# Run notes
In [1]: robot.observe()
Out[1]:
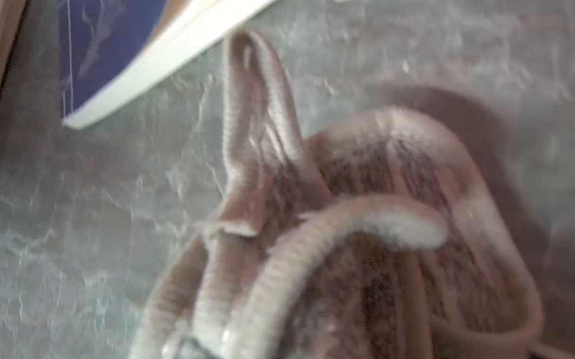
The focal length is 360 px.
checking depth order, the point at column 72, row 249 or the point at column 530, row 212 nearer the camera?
point at column 530, row 212

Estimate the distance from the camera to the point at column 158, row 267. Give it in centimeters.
15.8

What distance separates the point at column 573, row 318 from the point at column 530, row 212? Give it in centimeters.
2.7

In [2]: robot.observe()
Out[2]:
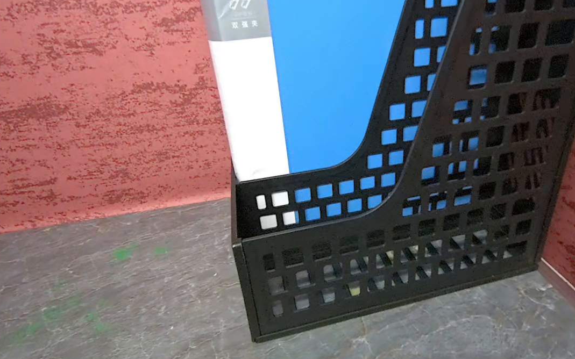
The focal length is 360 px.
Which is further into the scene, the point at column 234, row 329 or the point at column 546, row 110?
point at column 234, row 329

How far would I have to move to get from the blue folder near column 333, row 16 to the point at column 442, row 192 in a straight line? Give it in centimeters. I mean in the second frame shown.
15.0

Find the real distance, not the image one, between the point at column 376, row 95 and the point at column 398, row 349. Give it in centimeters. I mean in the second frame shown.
19.0

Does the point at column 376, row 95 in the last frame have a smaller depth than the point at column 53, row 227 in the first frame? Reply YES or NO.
NO

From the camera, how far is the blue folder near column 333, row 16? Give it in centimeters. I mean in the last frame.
27.6

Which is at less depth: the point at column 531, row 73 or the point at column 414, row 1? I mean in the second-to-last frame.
point at column 531, row 73

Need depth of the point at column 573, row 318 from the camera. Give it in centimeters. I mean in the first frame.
8.1

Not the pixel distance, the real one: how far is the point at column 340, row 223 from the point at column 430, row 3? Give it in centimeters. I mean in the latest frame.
17.5

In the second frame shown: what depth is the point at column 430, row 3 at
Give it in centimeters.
27.4

